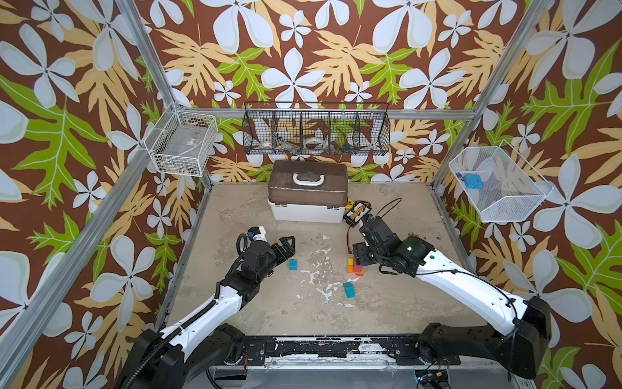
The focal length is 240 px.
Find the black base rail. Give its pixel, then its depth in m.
(377, 350), 0.765 m
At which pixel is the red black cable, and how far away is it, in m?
(349, 227), 1.050 m
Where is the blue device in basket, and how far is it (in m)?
(472, 181), 0.874 m
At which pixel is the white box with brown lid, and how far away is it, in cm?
(298, 191), 90.8 cm
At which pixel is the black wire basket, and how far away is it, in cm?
(274, 127), 98.0 cm
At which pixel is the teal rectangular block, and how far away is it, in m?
(349, 289), 0.877 m
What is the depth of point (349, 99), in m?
0.921
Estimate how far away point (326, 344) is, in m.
0.779
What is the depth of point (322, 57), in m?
0.806
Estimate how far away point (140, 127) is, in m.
0.763
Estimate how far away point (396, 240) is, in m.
0.593
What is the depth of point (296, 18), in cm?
72.3
